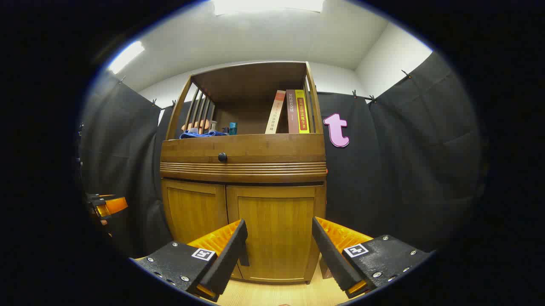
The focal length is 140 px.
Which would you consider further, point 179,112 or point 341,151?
point 341,151

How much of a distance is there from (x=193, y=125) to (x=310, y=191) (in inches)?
25.77

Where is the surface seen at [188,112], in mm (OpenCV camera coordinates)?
(-418, -246, 543)

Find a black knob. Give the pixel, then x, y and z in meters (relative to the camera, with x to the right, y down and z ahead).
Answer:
[222, 157], at (-0.136, 0.003, 0.343)

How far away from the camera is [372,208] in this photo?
719 millimetres

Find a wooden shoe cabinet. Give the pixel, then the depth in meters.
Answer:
(242, 161), 0.357 meters

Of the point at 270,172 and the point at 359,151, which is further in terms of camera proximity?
the point at 359,151

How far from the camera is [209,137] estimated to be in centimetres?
37.6

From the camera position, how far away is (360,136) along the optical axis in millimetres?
847

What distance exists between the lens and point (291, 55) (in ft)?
5.043

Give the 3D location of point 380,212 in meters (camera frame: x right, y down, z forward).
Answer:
(0.778, 0.468, 0.681)

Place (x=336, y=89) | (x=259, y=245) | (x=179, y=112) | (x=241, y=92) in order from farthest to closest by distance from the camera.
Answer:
(x=336, y=89) → (x=241, y=92) → (x=179, y=112) → (x=259, y=245)

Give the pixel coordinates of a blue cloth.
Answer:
(194, 135)

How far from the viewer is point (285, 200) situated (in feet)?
1.112

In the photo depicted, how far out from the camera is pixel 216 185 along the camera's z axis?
35.3 centimetres

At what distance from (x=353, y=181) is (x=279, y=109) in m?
0.701

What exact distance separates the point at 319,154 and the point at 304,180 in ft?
0.304

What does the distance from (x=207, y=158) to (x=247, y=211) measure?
20.3 cm

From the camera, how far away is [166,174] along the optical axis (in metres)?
0.354

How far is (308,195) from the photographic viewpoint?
0.334m
